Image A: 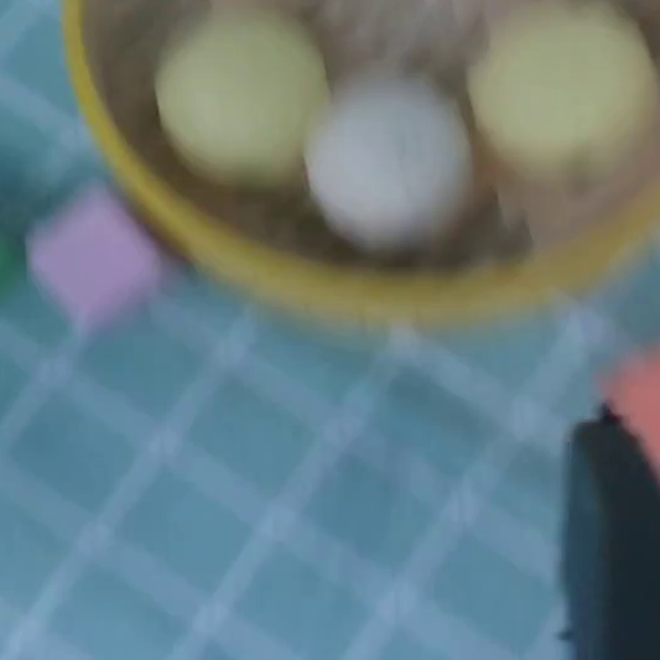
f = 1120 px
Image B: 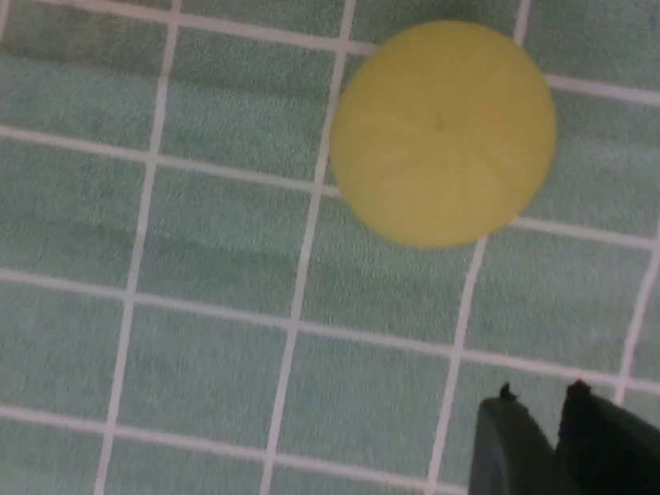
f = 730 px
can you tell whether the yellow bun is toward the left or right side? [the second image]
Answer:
right
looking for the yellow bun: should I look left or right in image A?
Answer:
right
